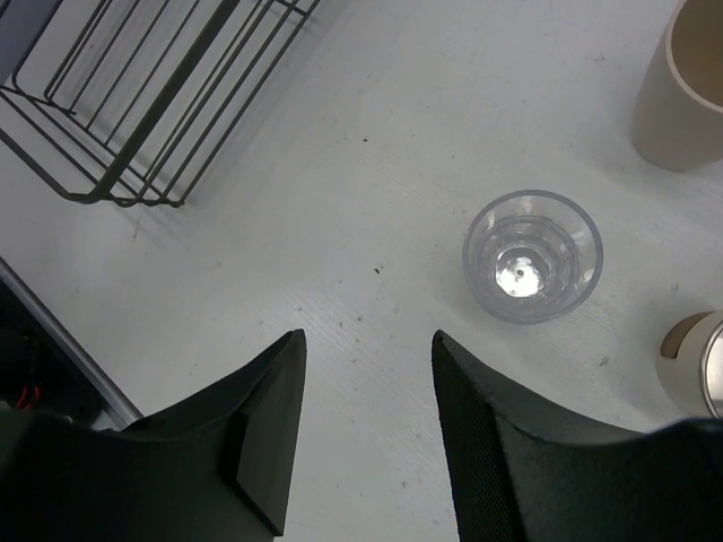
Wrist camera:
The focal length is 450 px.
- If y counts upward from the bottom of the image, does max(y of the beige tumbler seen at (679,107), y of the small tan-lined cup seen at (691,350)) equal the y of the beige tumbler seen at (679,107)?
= yes
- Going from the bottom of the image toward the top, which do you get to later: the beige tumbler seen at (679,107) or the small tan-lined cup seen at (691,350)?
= the beige tumbler
